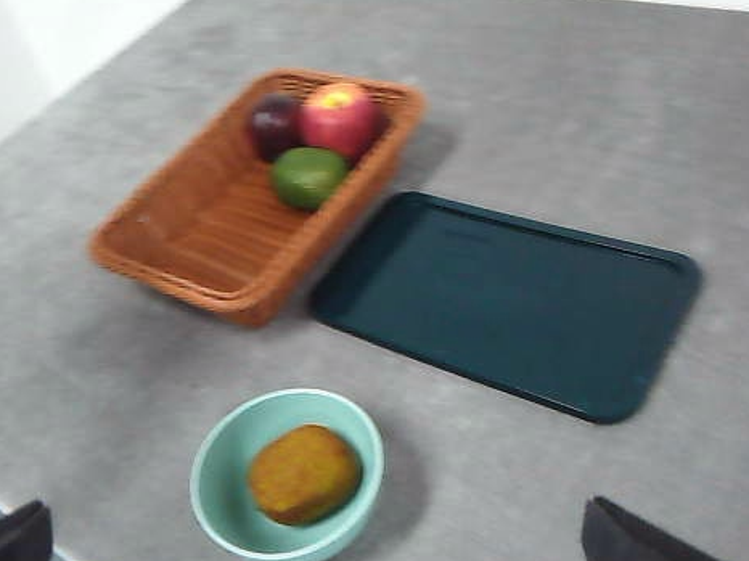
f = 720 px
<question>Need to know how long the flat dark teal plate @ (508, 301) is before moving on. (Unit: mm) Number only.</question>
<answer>269</answer>
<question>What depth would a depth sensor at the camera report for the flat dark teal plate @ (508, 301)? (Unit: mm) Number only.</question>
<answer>559</answer>
